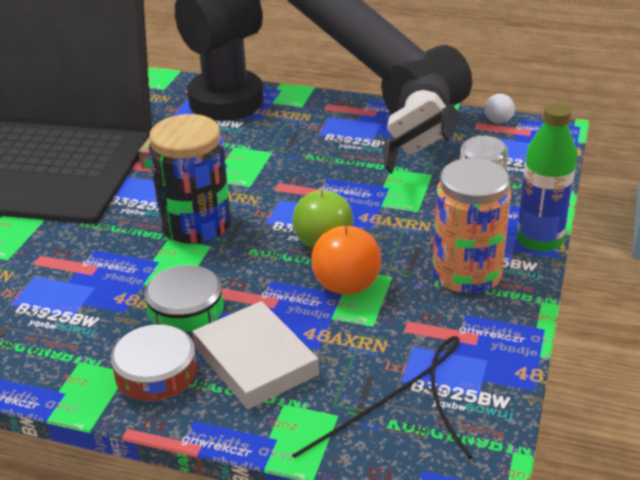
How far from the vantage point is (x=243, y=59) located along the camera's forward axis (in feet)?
4.694

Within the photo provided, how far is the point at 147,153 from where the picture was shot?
4.334ft

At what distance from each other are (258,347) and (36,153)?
53.4cm

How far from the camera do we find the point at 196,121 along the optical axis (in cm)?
116.0

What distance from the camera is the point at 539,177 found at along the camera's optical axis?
3.638ft

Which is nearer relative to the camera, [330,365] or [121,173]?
[330,365]

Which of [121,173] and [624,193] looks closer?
[121,173]

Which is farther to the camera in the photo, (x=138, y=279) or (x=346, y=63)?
(x=346, y=63)

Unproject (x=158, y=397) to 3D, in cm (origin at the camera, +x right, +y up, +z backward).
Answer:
(-16.2, -15.8, -97.1)

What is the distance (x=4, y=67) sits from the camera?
1.393 m

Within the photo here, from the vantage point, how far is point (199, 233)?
1.179m

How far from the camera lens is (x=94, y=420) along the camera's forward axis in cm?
96.0

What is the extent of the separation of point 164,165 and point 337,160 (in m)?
0.300

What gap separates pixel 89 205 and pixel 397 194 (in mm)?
399

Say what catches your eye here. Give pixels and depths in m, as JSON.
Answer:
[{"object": "jar", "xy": [190, 178], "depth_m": 1.131}]

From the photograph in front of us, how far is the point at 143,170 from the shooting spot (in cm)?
133.5

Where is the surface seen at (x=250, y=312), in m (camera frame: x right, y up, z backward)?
(-0.075, -0.079, -1.050)

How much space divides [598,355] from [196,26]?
120.7 centimetres
